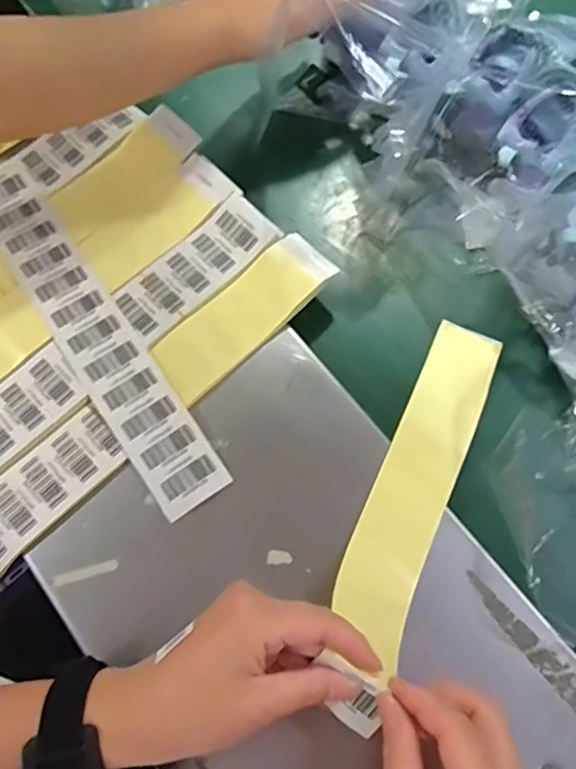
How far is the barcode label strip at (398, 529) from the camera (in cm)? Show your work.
Opposite edges: (466, 328), (336, 718)
True size ≈ 27.2 cm
Size in the image = √((466 − 336)² + (718 − 328)²) = 411 px
Focal length ≈ 590 px
Depth = focal length × true size ÷ size in the image = 590 × 27.2 ÷ 411 = 39.0 cm
